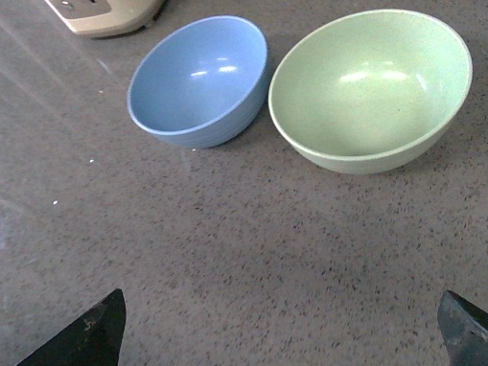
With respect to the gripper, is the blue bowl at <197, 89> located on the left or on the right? Easy: left.
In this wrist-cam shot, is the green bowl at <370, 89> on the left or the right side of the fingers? Right!
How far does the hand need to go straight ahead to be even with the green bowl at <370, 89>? That'd be 24.9 centimeters.
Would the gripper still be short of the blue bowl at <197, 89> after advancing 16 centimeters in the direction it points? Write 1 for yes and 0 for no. 1
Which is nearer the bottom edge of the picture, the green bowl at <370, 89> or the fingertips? The fingertips are closer to the bottom edge than the green bowl at <370, 89>.
